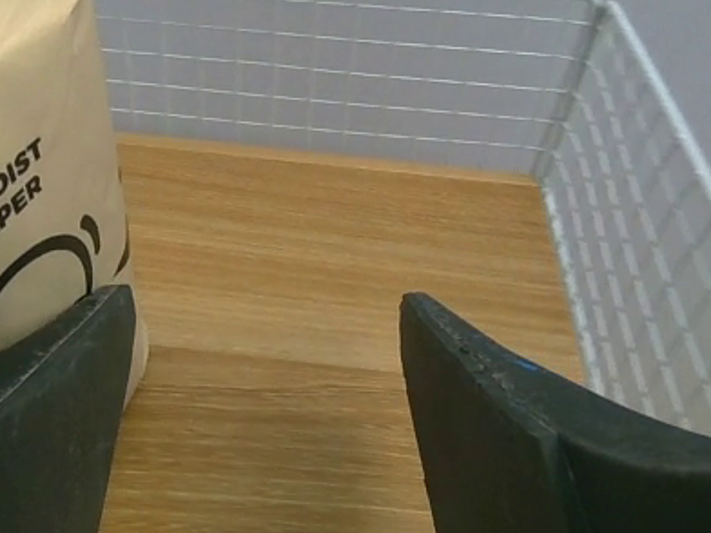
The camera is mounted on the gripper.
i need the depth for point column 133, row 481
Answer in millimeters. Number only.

168

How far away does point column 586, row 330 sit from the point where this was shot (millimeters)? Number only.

216

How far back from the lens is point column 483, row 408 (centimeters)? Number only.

9.6

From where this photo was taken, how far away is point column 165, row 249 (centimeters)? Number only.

22.1

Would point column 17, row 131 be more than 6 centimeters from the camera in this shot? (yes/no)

Yes.

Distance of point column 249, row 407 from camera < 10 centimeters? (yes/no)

No.

